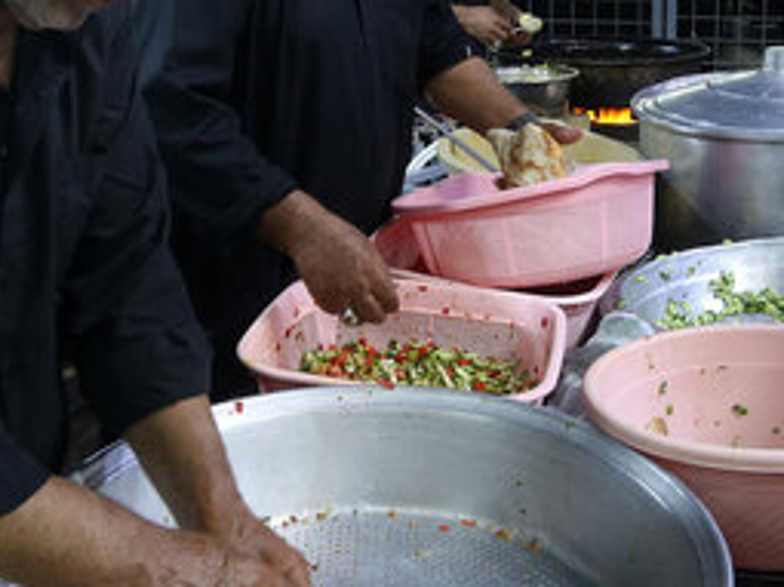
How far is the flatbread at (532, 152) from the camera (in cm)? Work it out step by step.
Edge pixels: (495, 161), (564, 145)
True size ~ 15.2 cm
Size in the image = sqrt((564 - 495)**2 + (161 - 145)**2) = 71 px
Focal length ~ 1180 px
Distance from the camera = focal length * true size / size in the image = 1180 * 15.2 / 71 = 252.6 cm
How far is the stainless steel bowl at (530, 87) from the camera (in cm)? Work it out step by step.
Edge pixels: (494, 70), (576, 77)
True size ~ 29.8 cm
Size in the image = sqrt((576 - 494)**2 + (77 - 70)**2) = 82 px
Distance from the camera = focal length * true size / size in the image = 1180 * 29.8 / 82 = 428.8 cm
